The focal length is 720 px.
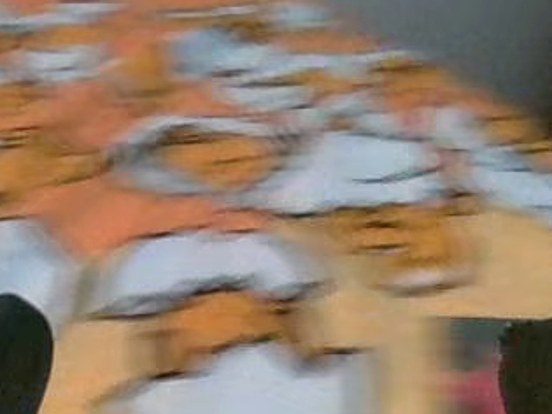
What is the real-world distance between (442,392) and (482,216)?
0.713ft

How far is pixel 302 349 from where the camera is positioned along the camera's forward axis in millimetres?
374

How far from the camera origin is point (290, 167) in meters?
0.595

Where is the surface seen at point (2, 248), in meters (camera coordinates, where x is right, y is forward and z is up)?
(-0.171, 0.435, -0.026)

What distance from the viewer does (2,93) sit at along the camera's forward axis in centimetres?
71.3

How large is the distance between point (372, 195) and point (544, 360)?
0.465m

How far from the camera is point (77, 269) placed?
42.6cm

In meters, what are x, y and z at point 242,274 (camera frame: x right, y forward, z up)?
(-0.020, 0.433, -0.041)

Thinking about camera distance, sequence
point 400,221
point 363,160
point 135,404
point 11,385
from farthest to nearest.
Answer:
point 363,160 → point 400,221 → point 135,404 → point 11,385

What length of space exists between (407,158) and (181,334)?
0.321m

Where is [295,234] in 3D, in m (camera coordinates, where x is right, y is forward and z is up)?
(0.013, 0.483, -0.019)

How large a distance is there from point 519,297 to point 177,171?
0.276 metres

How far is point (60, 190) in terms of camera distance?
1.703ft

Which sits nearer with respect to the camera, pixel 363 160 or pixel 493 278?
pixel 493 278

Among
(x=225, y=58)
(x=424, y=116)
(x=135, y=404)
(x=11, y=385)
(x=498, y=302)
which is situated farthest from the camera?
(x=225, y=58)

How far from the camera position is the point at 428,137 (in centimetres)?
68.8

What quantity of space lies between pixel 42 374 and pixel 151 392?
0.816 ft

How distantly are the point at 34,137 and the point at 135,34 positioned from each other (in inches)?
15.70

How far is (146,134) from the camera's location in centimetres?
64.1

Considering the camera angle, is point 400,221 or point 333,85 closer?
point 400,221

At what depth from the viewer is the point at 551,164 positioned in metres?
0.664

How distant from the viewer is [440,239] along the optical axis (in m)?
0.504
